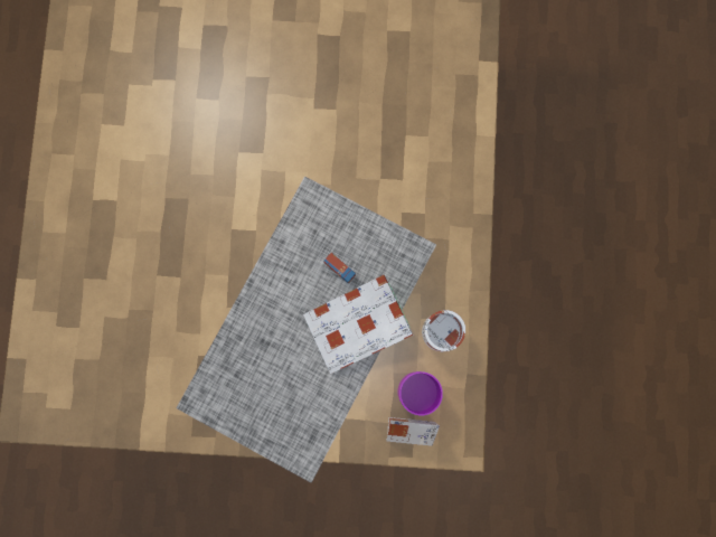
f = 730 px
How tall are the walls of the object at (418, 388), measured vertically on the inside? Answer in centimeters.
6 centimetres
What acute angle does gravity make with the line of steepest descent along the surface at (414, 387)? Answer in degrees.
90 deg
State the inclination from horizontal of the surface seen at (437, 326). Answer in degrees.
0 deg
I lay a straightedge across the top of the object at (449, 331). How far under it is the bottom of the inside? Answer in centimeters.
5 centimetres
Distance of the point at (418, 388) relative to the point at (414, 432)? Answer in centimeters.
8 centimetres
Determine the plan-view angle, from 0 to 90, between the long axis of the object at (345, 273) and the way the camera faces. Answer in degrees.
47 deg
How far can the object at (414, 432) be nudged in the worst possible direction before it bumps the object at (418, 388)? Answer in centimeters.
1 centimetre
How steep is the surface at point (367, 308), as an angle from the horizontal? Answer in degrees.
14 deg
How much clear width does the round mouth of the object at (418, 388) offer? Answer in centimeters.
6 centimetres
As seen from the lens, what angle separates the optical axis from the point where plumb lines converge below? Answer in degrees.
7 deg
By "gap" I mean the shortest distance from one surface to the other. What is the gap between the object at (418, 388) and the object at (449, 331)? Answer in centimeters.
4 centimetres
